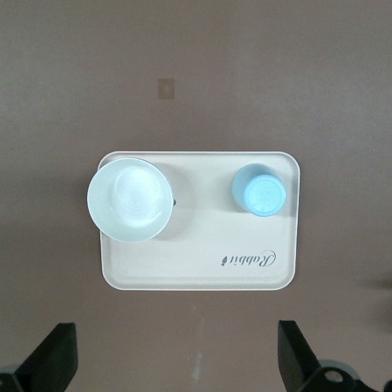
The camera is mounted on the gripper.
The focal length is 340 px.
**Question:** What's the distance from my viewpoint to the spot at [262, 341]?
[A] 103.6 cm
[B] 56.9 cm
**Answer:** B

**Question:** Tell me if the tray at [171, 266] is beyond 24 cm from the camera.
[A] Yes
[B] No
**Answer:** A

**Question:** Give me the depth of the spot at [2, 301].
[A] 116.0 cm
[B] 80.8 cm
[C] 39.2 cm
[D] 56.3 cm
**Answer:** D

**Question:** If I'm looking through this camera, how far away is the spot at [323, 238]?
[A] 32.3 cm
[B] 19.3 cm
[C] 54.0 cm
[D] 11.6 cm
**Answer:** C

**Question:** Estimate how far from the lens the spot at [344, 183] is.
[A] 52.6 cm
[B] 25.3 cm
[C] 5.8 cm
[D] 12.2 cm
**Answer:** A

